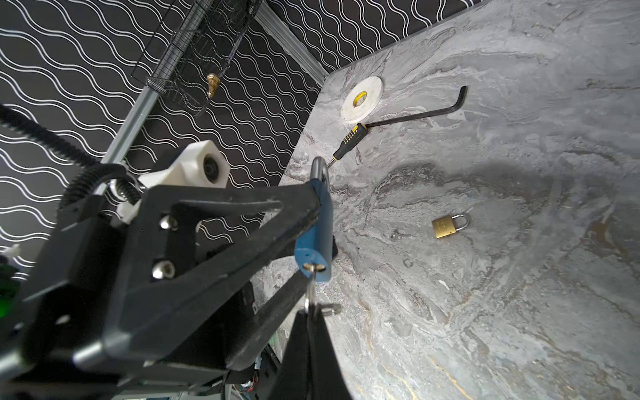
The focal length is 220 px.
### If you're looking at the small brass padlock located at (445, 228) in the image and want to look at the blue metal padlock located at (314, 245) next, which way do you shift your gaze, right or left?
left

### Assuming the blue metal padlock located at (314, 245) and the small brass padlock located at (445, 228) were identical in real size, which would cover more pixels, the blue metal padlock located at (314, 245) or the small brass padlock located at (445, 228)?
the blue metal padlock

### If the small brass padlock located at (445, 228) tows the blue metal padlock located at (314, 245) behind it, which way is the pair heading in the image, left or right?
right

